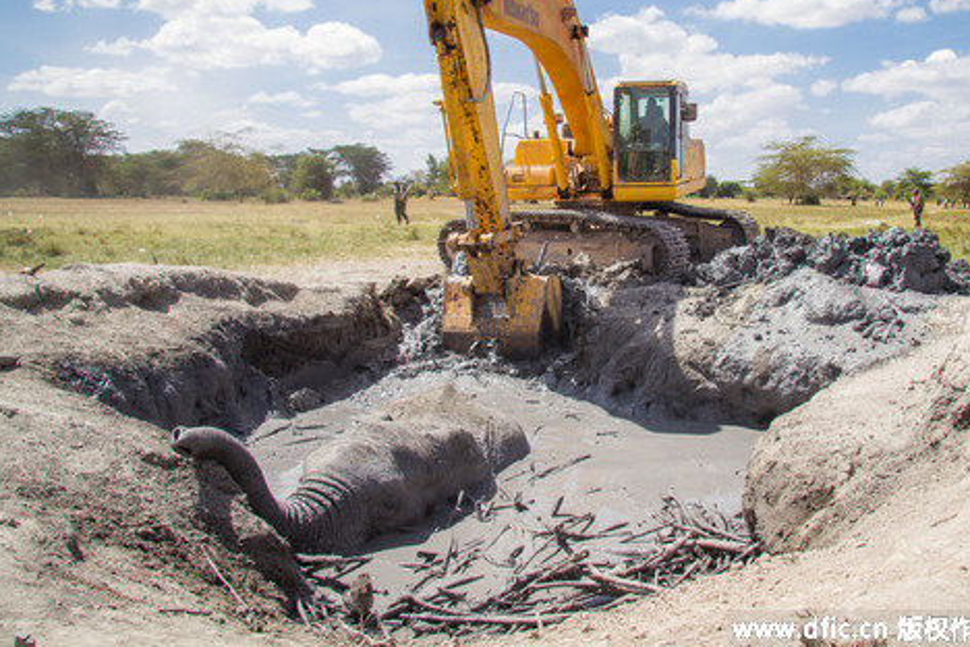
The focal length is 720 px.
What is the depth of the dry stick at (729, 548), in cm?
389.6
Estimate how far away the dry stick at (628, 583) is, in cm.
345.1
